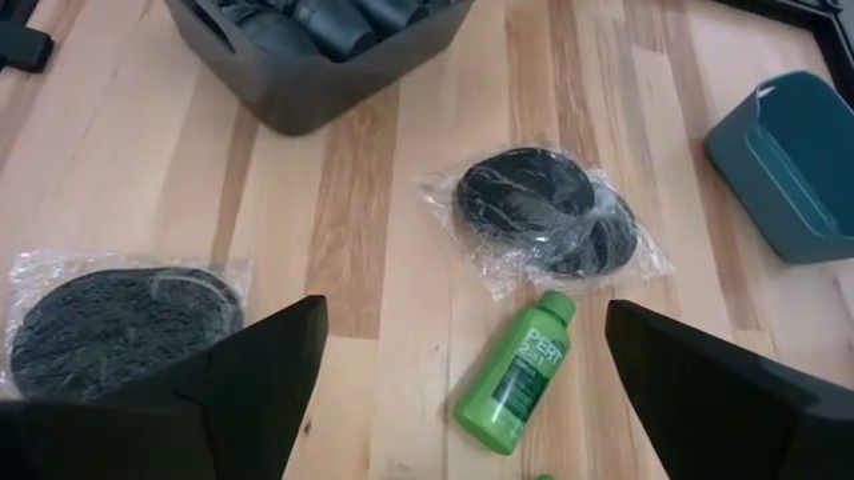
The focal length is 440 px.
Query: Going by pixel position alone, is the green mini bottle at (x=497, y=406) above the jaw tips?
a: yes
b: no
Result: b
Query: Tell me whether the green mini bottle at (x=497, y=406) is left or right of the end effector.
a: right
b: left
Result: a
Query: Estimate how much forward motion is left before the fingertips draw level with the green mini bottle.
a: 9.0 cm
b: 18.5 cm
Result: a
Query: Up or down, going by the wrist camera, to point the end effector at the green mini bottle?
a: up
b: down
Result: b
